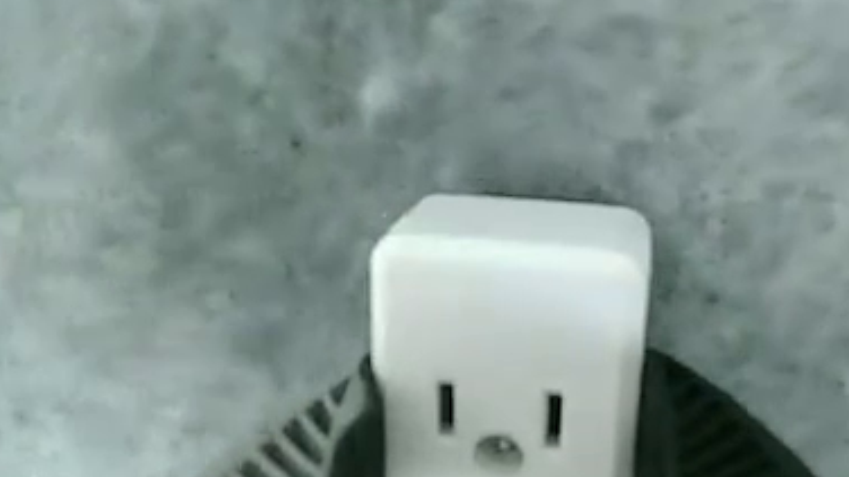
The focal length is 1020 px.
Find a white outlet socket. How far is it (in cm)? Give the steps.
Pixel: (504, 353)
Edges: (384, 427), (636, 445)
Apparent size = √((636 − 384)² + (445 − 427)²) = 253 px
True size ≈ 2.8 cm
Distance = focal length × true size ÷ apparent size = 1020 × 2.8 ÷ 253 = 11.3 cm
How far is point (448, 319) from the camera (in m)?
0.11
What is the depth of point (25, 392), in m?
0.15
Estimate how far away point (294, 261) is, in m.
0.14
